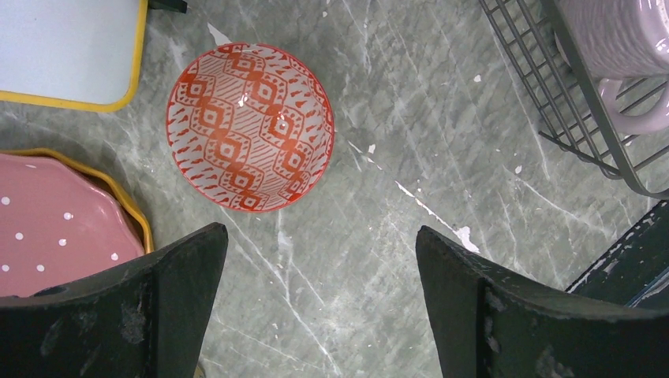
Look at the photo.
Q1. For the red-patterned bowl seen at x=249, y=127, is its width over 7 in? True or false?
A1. False

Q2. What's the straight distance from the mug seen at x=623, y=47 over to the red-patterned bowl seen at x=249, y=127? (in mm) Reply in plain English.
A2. The actual distance between the mug seen at x=623, y=47 and the red-patterned bowl seen at x=249, y=127 is close to 264 mm.

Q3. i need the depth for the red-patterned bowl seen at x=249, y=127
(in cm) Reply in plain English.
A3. Seen from the camera, the red-patterned bowl seen at x=249, y=127 lies at a depth of 28.2 cm.

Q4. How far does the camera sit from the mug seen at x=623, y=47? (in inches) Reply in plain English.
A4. The depth of the mug seen at x=623, y=47 is 8.3 in.

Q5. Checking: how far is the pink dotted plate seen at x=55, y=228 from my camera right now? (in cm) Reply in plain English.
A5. Looking through the camera, the pink dotted plate seen at x=55, y=228 is about 29.2 cm away.

